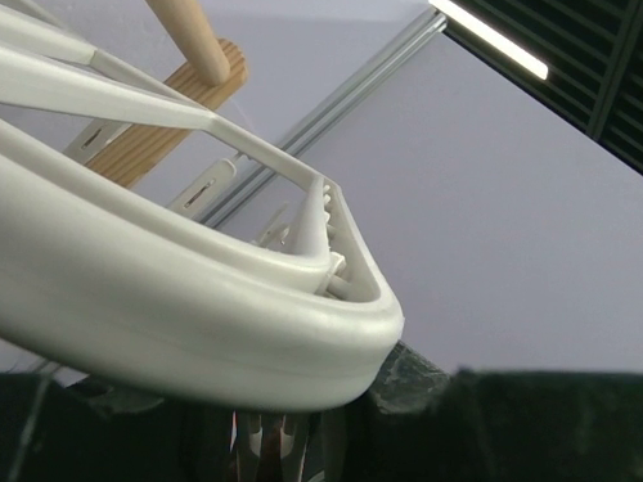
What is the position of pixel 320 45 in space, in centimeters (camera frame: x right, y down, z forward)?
(-0.2, -30.1, 84.6)

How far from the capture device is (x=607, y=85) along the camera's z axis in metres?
2.80

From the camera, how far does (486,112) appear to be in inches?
35.62

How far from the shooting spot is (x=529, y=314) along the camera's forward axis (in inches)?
30.19

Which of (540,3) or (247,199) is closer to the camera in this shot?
(247,199)

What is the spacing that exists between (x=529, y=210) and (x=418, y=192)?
161 millimetres

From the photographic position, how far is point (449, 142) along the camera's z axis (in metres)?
0.90

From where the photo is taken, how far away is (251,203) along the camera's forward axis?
0.94m

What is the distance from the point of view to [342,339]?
7.7cm

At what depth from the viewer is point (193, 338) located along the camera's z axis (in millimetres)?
69

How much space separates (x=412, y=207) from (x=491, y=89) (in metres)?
0.25

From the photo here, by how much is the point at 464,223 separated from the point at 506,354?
0.20 metres

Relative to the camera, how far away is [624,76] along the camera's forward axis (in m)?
2.74

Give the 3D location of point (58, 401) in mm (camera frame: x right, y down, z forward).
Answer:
(-19, 12, 40)

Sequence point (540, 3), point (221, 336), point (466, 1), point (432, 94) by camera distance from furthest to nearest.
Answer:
point (466, 1)
point (540, 3)
point (432, 94)
point (221, 336)

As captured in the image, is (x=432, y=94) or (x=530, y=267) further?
(x=432, y=94)

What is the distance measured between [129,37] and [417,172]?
0.48 meters

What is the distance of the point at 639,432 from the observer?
0.03 metres

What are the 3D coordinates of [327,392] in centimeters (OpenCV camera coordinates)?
(0.1, 2.1, 7.9)

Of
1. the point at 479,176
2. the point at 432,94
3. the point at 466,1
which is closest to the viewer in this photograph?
the point at 479,176

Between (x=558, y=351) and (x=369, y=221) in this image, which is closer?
(x=558, y=351)

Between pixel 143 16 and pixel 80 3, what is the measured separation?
0.244 ft

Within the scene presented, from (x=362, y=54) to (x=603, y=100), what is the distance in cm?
242.7
